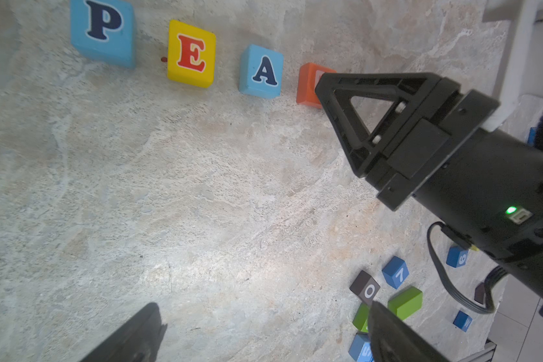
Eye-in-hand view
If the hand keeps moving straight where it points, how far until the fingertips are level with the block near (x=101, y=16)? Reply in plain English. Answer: Roughly 3.2 in.
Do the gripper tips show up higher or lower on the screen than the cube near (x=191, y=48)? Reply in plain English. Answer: The gripper tips are lower in the photo.
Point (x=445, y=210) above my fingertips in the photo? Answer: Yes.
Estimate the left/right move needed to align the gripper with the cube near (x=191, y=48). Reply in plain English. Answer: 1.9 in left, more or less.
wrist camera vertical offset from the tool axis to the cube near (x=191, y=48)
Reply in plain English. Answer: The cube near (x=191, y=48) is 3.9 in up.
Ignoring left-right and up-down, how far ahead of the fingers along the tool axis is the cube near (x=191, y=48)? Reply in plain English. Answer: Around 3.9 in to go.
